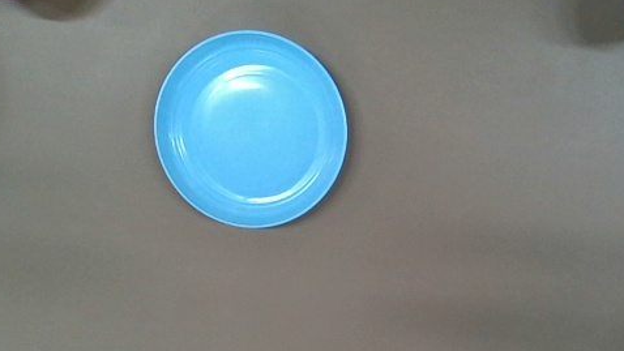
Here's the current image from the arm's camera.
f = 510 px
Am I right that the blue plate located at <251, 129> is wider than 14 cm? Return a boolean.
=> true
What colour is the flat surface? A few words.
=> Brownish grey
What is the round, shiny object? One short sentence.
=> It is a plate.
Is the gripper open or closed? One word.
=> Open
